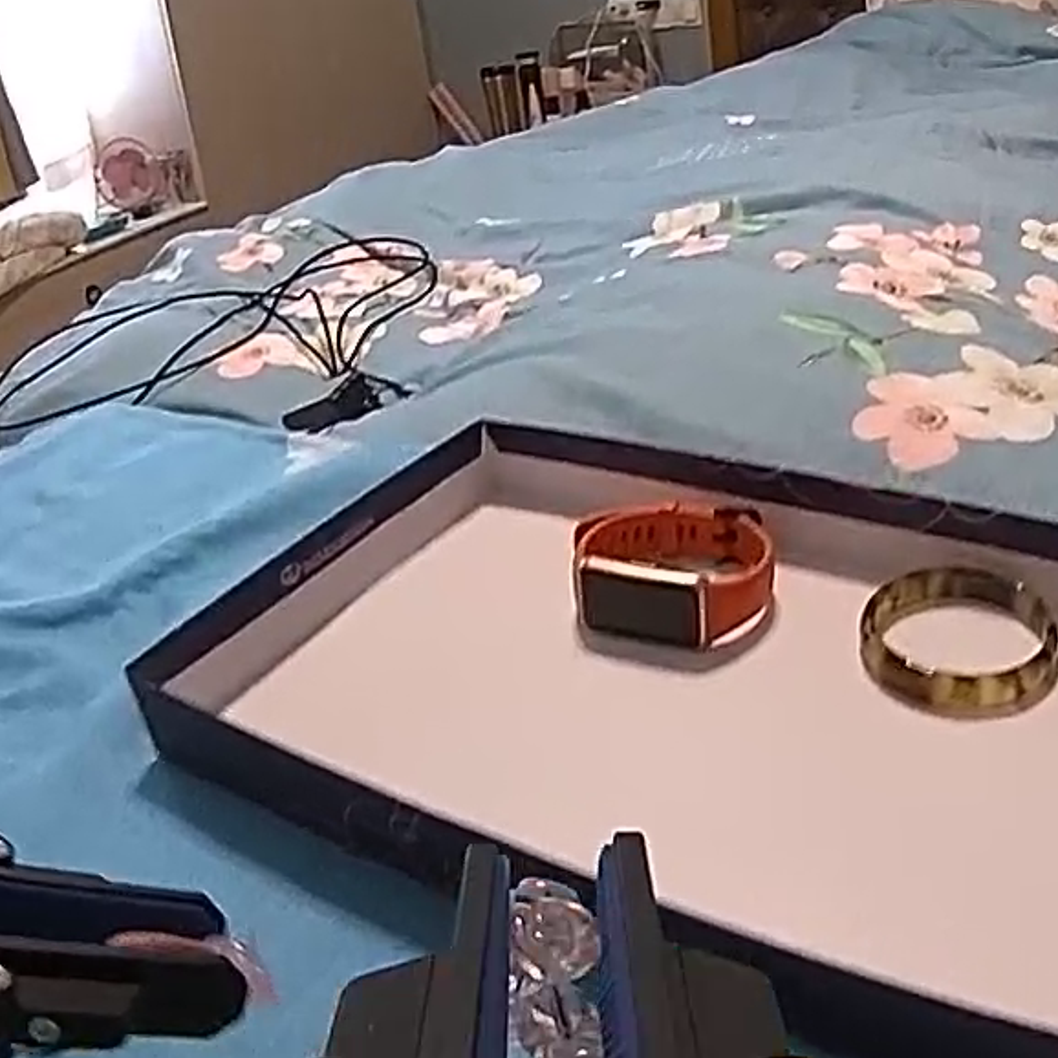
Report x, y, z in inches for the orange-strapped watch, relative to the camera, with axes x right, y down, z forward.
[1.7, -0.3, 13.3]

